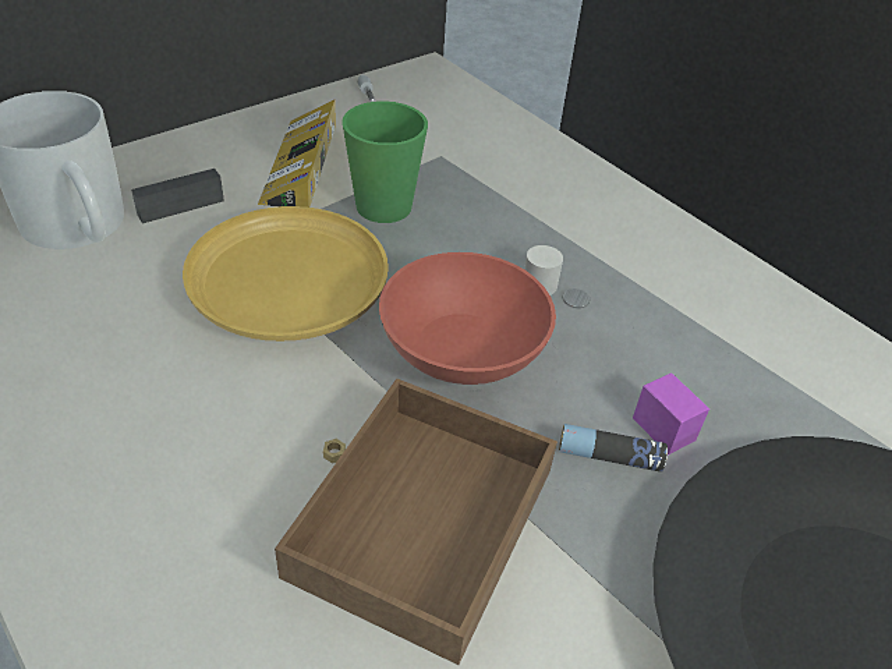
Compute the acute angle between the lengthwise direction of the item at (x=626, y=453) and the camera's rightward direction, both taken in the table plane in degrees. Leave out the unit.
11

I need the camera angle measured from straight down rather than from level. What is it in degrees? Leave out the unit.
46

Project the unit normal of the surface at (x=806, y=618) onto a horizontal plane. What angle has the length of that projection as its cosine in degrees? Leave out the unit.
90

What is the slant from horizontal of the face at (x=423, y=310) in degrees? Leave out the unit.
41

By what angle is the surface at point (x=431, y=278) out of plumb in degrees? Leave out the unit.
27

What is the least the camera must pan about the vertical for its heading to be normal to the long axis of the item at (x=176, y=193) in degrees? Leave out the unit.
32

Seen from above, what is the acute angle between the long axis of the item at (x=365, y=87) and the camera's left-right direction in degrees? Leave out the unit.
74

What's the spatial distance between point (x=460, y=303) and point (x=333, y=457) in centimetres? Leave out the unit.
16

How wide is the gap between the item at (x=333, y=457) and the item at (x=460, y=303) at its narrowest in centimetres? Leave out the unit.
7

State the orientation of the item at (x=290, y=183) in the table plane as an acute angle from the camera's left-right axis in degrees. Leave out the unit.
86

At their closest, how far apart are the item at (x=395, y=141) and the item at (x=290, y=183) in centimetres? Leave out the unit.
3

